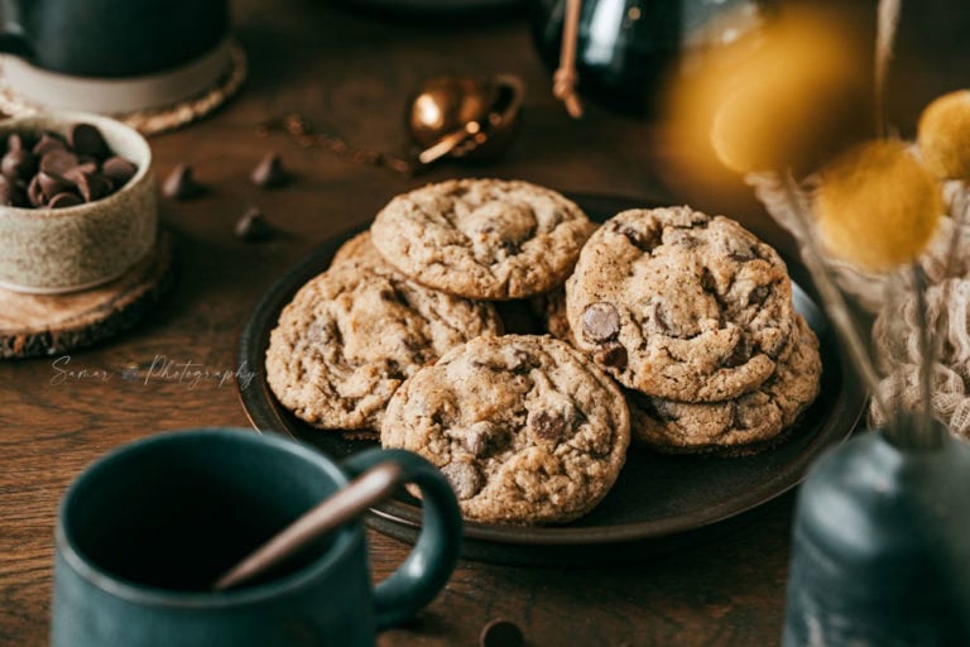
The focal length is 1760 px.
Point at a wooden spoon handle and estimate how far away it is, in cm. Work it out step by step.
Position in the image: (316, 523)
Opposite edges: (212, 589), (399, 468)
Apparent size = sqrt((399 - 212)**2 + (589 - 468)**2) = 223 px
Real size ~ 6.2 cm
Depth = focal length * real size / apparent size = 1760 * 6.2 / 223 = 48.9 cm
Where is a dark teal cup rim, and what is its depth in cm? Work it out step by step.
Position in the image: (202, 599)
Opposite edges: (56, 533), (359, 523)
Apparent size = sqrt((359 - 56)**2 + (533 - 523)**2) = 303 px
Real size ~ 8.4 cm
Depth = focal length * real size / apparent size = 1760 * 8.4 / 303 = 48.8 cm
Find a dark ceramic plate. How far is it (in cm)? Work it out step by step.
Position in the image: (643, 479)
Opposite edges: (249, 413), (835, 444)
Apparent size = sqrt((835 - 249)**2 + (444 - 413)**2) = 587 px
Real size ~ 21.3 cm
Depth = focal length * real size / apparent size = 1760 * 21.3 / 587 = 63.9 cm
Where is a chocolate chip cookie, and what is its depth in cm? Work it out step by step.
Position in the image: (514, 429)
Opposite edges: (390, 401), (625, 454)
Apparent size = sqrt((625 - 390)**2 + (454 - 401)**2) = 241 px
Real size ~ 8.5 cm
Depth = focal length * real size / apparent size = 1760 * 8.5 / 241 = 62.1 cm
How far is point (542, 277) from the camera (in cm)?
67.0
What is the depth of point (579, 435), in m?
0.620
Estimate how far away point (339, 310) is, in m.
0.688
